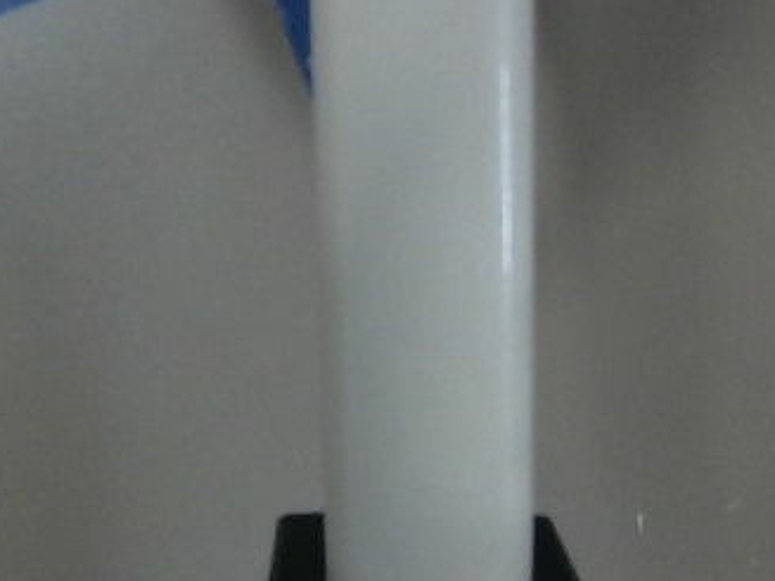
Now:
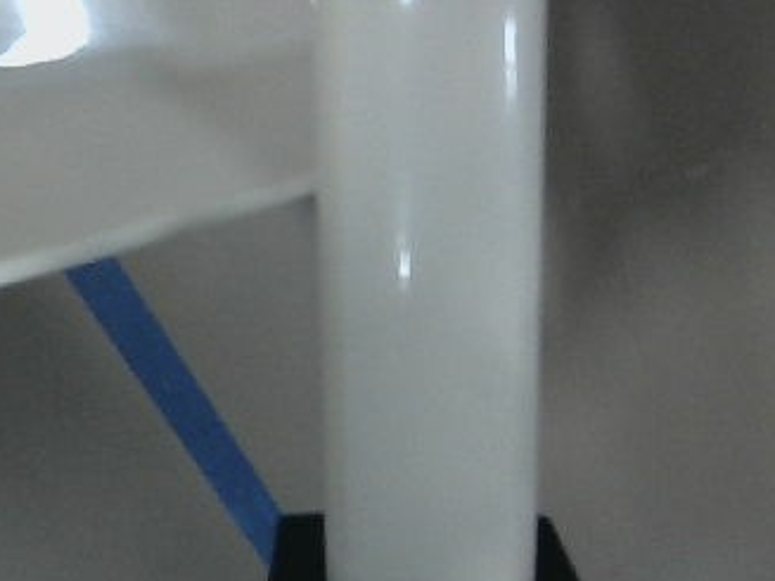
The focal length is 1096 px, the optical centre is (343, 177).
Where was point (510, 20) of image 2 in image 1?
moved
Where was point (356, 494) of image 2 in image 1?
moved
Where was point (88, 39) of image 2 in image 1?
out of view
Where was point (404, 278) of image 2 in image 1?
moved
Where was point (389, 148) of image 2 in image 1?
moved
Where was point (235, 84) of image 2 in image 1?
out of view
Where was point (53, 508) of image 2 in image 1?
out of view
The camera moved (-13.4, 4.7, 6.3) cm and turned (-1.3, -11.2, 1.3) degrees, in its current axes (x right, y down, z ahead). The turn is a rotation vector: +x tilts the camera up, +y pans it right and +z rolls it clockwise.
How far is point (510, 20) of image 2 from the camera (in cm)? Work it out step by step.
In image 1: it moved, so can't triangulate
Depth by eye: about 10.5 cm
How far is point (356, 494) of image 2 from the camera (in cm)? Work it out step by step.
In image 1: it moved, so can't triangulate
Depth by eye: about 11.7 cm
